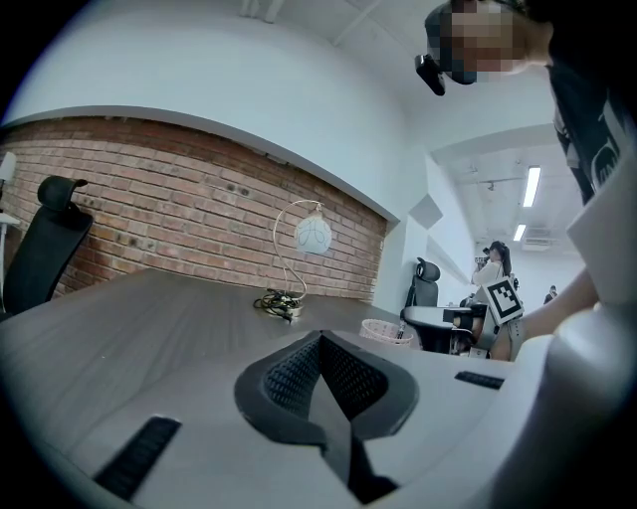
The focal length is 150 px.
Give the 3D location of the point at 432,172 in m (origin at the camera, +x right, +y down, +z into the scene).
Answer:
(0.971, -0.703, 1.022)

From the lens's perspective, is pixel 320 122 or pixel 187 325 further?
pixel 320 122

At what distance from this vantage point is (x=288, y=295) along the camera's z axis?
1.715 ft

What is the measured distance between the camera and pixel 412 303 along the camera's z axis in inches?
36.57

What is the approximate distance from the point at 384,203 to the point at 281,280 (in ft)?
2.859

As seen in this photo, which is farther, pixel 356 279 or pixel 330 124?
pixel 356 279

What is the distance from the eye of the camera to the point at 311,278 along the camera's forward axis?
870mm

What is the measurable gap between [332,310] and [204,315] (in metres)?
0.503

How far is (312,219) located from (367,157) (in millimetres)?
770

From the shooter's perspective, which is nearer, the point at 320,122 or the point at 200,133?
the point at 200,133

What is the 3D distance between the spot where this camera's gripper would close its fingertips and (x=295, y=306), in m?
0.420

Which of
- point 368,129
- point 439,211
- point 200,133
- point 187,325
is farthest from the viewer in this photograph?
point 439,211

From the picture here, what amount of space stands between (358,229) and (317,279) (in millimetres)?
480

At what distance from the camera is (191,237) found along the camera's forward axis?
549mm

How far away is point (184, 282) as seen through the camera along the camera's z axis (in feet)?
1.495

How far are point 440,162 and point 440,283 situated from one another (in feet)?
5.885

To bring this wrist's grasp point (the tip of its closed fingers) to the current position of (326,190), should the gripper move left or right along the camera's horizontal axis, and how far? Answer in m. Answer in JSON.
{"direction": "right", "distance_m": 0.038}

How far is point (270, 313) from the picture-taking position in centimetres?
44.9

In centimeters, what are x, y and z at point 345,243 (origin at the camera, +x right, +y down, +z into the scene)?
(17.7, -7.2, 100.1)

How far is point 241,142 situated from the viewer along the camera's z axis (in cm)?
59.2

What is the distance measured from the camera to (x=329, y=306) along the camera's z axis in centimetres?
70.0

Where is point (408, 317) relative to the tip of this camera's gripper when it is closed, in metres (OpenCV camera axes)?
(0.131, 0.047, 0.095)

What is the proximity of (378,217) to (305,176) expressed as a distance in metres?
0.687

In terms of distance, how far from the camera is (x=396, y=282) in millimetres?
1029

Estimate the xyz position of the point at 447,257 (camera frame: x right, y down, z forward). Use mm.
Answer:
(1901, 63, 1844)

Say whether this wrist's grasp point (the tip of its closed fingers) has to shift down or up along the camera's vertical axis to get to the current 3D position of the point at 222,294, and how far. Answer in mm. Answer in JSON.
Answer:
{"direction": "down", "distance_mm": 97}

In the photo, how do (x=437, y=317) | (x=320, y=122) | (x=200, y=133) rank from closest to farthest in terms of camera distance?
(x=437, y=317)
(x=200, y=133)
(x=320, y=122)
